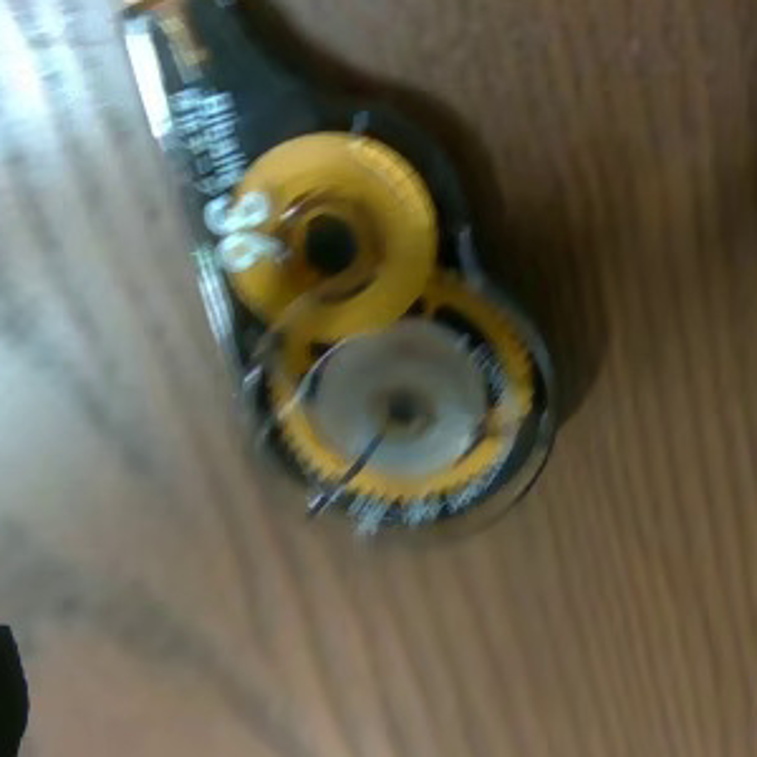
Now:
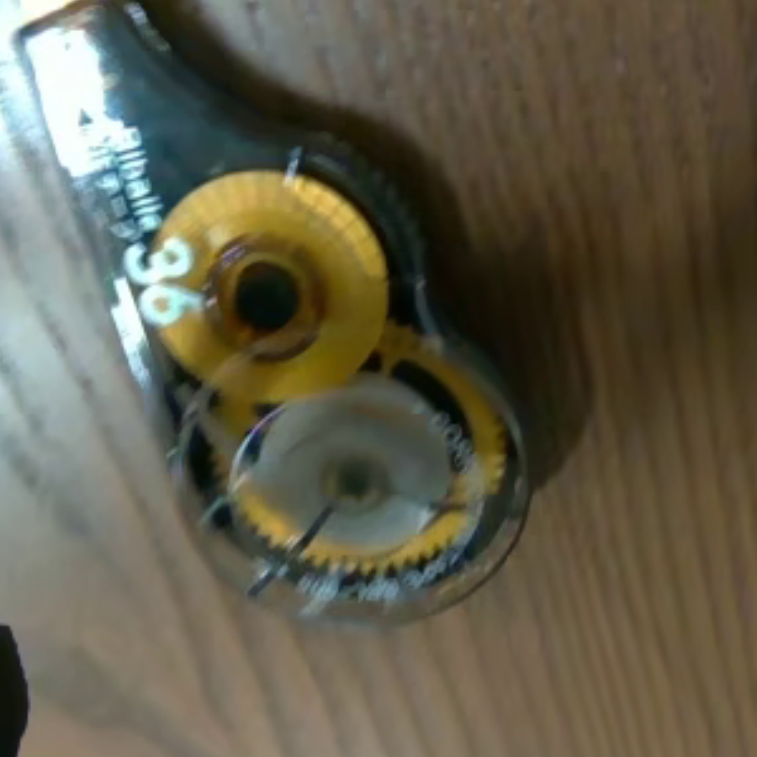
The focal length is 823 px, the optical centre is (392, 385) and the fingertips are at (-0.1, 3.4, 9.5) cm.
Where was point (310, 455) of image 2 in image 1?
[361, 390]
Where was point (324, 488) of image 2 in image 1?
[373, 420]
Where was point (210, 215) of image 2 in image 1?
[285, 171]
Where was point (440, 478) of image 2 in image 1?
[477, 410]
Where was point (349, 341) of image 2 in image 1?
[401, 283]
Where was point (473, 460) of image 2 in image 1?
[506, 393]
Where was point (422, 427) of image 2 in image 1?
[462, 363]
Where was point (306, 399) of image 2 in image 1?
[361, 337]
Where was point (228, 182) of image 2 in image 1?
[301, 142]
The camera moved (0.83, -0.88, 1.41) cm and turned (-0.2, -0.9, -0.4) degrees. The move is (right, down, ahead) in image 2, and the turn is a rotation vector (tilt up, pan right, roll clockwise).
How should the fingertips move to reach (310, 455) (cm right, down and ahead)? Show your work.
Same point in image 1: (361, 390)
Lens distortion: small
Without the rotation = (361, 390) rotated by (0.2, 0.9, 0.4) degrees = (374, 387)
Parallax in y = 387 - 455 = -68 px
Pixels from centre = 387 - 385 = 2 px
Depth = (focal length * move down - pixels from centre * move ahead) / parallax = (823 * (-0.88) - 2 * 1.41) / (-68) = (-724.24 - 2.82) / (-68) = -727.06 / (-68) = 10.7 cm
Right of the camera = (x - centre x) * depth / focal length = (310 - 392) * 10.7 / 823 = -1.1 cm
Down from the camera = (y - centre y) * depth / focal length = (455 - 385) * 10.7 / 823 = 0.9 cm
Offset = (right, down, depth) - fingertips = (-1.1, 0.9, 10.7) - (-0.1, 3.4, 9.5) = (-1.0, -2.5, 1.2) cm
Would closing now pinch that exact spot? no
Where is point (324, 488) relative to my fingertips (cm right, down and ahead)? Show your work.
Same point in image 1: (373, 420)
Lens distortion: small
Without the rotation = (373, 420) rotated by (0.2, 0.9, 0.4) degrees = (386, 417)
Parallax in y = 417 - 488 = -71 px
Pixels from centre = 417 - 385 = 32 px
Depth = (focal length * move down - pixels from centre * move ahead) / parallax = (823 * (-0.88) - 32 * 1.41) / (-71) = (-724.24 - 45.12) / (-71) = -769.36 / (-71) = 10.8 cm
Right of the camera = (x - centre x) * depth / focal length = (324 - 392) * 10.8 / 823 = -0.9 cm
Down from the camera = (y - centre y) * depth / focal length = (488 - 385) * 10.8 / 823 = 1.4 cm
Offset = (right, down, depth) - fingertips = (-0.9, 1.4, 10.8) - (-0.1, 3.4, 9.5) = (-0.8, -2.0, 1.3) cm
Would closing now pinch that exact spot? no
